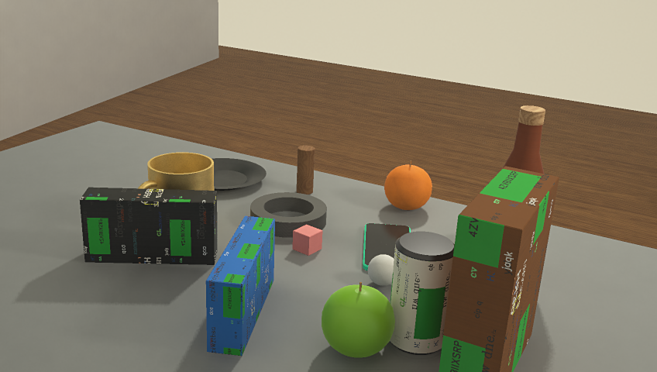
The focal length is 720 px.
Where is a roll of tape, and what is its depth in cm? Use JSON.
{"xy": [290, 205], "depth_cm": 113.0}
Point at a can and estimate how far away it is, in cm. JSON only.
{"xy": [421, 291], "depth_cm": 75.3}
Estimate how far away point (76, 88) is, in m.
4.357
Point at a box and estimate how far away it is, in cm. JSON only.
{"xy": [149, 225], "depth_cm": 93.1}
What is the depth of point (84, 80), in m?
4.423
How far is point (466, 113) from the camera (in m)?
4.788
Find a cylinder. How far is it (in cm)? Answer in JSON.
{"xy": [305, 170], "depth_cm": 118.4}
